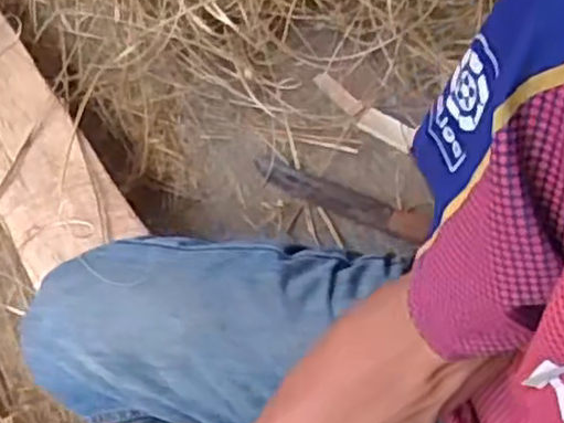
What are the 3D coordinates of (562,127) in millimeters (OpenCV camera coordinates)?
(93, -28, 260)

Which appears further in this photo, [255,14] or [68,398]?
[255,14]

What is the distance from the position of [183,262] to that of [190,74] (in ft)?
1.32

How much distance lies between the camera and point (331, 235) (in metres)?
0.91

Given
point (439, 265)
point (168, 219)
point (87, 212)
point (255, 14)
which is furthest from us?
point (255, 14)

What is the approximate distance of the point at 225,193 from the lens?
0.92 meters

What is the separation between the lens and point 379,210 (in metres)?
0.90

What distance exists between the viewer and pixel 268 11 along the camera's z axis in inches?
38.82

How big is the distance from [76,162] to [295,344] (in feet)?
1.23

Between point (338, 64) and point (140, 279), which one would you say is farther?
point (338, 64)

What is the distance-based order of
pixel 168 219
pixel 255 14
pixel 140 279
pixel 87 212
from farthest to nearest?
pixel 255 14 > pixel 168 219 > pixel 87 212 > pixel 140 279

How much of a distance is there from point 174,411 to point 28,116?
416mm

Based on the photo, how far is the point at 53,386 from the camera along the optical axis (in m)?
0.62

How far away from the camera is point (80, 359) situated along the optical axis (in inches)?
23.52

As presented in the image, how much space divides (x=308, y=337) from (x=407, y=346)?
166 mm

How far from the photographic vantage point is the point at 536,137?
0.887 feet

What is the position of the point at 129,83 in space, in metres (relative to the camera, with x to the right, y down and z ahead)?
(-0.197, -0.165, 0.979)

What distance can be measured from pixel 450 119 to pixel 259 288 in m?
0.26

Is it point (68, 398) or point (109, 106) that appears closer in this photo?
point (68, 398)

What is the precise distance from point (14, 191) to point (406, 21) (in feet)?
1.72

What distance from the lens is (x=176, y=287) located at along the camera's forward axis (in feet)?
1.93

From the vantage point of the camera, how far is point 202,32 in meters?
0.95

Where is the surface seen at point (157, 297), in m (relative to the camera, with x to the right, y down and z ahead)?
(-0.096, 0.066, 0.583)
